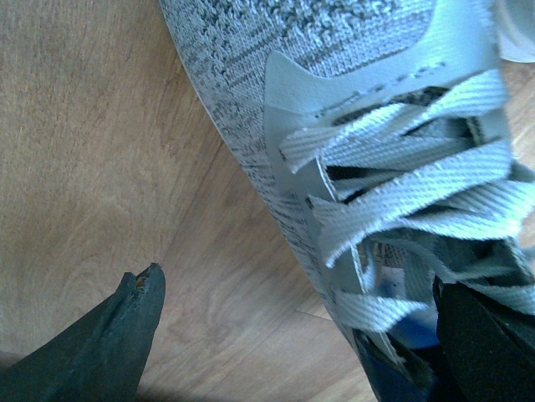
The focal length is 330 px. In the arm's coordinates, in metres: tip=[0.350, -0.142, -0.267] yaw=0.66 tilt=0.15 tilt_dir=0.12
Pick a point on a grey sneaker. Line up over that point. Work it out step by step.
Grey sneaker: pixel (357, 109)
Going straight down, the gripper lands at: (287, 243)
Error right in the image ≈ 0.008 m
Error up in the image ≈ 0.052 m
Image right, in the arm's axes = (cos(yaw), sin(yaw)) = (cos(0.66), sin(0.66)) = (0.790, 0.613)
Image up, in the arm's axes = (-sin(yaw), cos(yaw)) = (-0.613, 0.790)
Move = error right × image right + error up × image up = 0.008 × (0.790, 0.613) + 0.052 × (-0.613, 0.790) = (-0.026, 0.046) m
Target = tip + move = (0.350, -0.142) + (-0.026, 0.046) = (0.324, -0.096) m
Length of the move = √((-0.026)² + 0.046²) = 0.053 m
Lined up before moving (within 0.02 m)? 0.053 ≥ 0.02, so no
